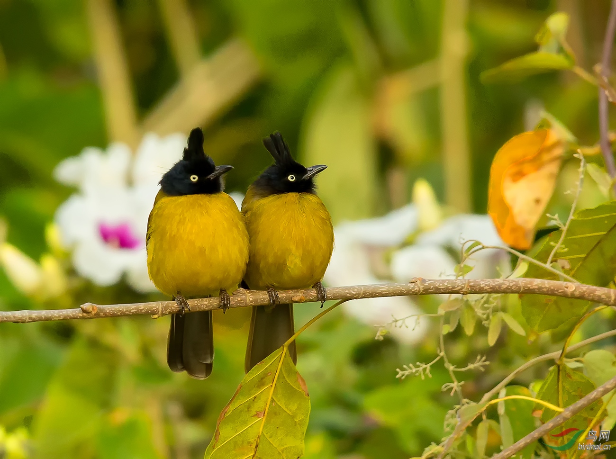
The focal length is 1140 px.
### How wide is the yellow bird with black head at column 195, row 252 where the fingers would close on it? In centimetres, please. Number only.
7.3

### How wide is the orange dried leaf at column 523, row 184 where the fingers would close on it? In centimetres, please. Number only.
4.2

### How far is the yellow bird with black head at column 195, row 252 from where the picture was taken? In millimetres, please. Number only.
829

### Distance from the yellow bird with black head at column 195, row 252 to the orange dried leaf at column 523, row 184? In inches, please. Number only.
9.5

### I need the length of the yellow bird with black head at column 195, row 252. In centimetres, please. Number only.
18.1

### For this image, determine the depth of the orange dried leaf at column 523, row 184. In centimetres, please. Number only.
75.4

